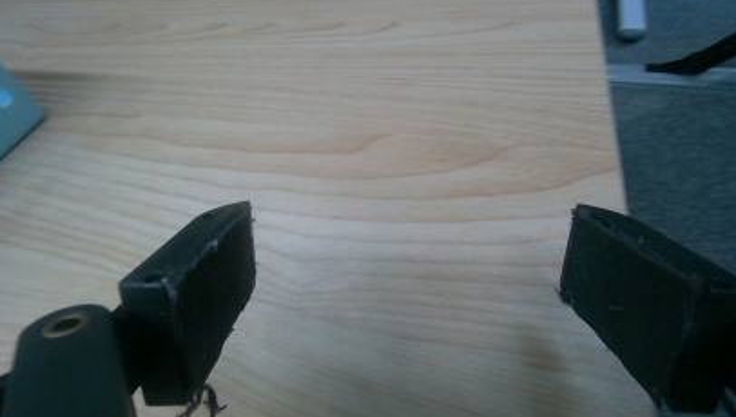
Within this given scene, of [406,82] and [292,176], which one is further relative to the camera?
[406,82]

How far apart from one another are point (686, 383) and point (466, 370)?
53mm

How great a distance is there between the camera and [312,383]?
4.40 inches

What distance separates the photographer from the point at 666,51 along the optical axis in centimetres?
84.4

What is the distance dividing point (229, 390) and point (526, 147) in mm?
135

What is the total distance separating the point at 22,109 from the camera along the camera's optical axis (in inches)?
8.09

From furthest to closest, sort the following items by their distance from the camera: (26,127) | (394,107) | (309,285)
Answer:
(26,127) > (394,107) > (309,285)

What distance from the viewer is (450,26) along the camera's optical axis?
22.1 cm

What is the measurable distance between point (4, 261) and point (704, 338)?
22.0 centimetres

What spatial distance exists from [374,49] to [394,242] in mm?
128

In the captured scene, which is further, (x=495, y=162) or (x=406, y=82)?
(x=406, y=82)

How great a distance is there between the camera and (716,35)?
0.851 meters

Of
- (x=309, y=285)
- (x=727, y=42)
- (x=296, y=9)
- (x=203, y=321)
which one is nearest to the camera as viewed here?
(x=203, y=321)

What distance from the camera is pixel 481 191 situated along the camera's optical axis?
14.6cm

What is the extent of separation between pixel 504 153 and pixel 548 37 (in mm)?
89

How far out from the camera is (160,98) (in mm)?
217

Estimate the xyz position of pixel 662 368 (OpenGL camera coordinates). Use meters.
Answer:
(0.051, -0.028, -0.067)

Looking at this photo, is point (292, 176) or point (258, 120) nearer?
point (292, 176)

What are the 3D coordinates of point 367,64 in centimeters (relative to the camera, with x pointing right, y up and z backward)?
(0.0, 7.7, -20.9)

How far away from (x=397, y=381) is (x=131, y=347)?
0.229ft

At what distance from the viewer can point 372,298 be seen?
12.5 centimetres

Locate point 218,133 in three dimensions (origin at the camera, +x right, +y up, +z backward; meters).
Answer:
(-0.072, 0.036, -0.190)

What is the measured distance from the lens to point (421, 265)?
0.130 m
